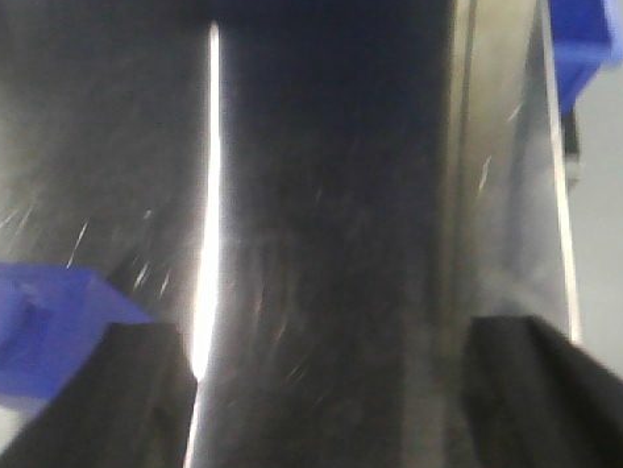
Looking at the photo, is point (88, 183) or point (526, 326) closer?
point (526, 326)

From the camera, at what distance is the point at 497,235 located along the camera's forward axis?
304 millimetres

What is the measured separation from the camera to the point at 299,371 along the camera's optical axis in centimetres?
28.5

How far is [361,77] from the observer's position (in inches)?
14.03

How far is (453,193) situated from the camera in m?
0.317

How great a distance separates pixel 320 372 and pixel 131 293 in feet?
0.318

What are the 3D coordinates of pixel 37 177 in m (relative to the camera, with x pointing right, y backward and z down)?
(-0.145, -0.347, -0.030)

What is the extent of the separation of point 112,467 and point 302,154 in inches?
10.42

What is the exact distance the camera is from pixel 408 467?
26.3 cm

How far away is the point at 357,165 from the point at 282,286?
0.244 ft

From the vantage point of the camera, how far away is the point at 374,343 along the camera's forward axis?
0.943ft

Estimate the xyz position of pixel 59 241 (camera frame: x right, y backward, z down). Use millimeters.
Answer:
(-124, -327, 4)

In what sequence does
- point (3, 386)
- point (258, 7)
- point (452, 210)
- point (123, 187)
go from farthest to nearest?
point (258, 7), point (123, 187), point (452, 210), point (3, 386)

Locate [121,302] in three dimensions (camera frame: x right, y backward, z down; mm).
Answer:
(-70, -246, 25)

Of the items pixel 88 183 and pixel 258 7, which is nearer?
pixel 88 183

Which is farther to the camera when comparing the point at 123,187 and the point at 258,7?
the point at 258,7

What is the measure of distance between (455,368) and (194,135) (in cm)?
18.0

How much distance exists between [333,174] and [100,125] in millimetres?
134

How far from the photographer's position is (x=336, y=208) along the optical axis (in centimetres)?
31.9

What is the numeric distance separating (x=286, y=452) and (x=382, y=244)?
0.101m

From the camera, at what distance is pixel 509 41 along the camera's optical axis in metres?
0.359

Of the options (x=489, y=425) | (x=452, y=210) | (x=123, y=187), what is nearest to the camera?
(x=489, y=425)

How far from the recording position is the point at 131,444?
0.085 m
